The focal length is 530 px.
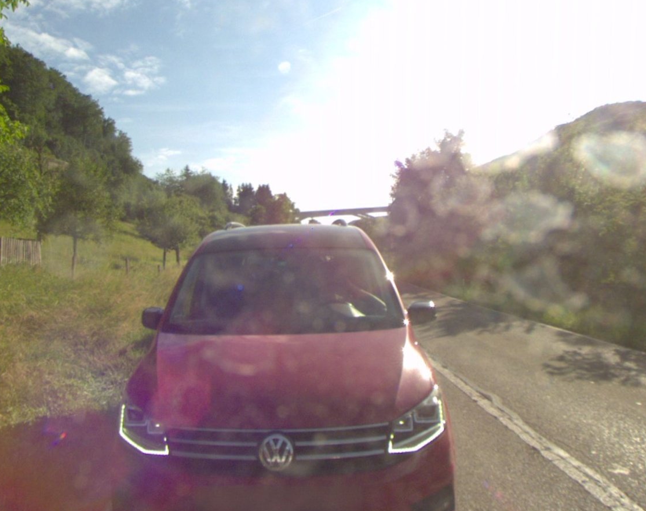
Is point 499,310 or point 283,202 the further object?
point 283,202

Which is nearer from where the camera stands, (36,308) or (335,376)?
(335,376)

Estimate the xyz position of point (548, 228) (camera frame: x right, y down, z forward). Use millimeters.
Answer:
(6637, -782, 16582)

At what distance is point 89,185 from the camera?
23440mm

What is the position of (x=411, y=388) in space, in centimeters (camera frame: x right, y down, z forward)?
(44, 69, 277)

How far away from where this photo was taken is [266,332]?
4142mm

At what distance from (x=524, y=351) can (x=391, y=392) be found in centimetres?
674

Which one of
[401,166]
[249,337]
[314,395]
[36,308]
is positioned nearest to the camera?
[314,395]

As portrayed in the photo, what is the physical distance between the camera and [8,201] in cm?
1609

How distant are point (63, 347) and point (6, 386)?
2.61 metres

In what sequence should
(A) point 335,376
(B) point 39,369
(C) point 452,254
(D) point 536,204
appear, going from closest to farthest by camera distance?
(A) point 335,376 < (B) point 39,369 < (D) point 536,204 < (C) point 452,254

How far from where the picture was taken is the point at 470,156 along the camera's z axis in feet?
107

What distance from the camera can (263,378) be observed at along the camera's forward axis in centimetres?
275

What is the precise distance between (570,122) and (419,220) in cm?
858

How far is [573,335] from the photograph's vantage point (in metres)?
9.97

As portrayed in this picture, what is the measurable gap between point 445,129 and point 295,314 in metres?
30.4

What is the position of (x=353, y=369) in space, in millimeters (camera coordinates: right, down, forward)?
(151, 622, 2911)

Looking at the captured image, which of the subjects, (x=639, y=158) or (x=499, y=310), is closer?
(x=499, y=310)

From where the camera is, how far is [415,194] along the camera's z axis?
1263 inches

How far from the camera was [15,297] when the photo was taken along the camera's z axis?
8.82 metres

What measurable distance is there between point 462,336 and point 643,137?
13968 mm

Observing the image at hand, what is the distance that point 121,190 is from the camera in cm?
6126

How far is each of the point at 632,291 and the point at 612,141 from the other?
1154cm
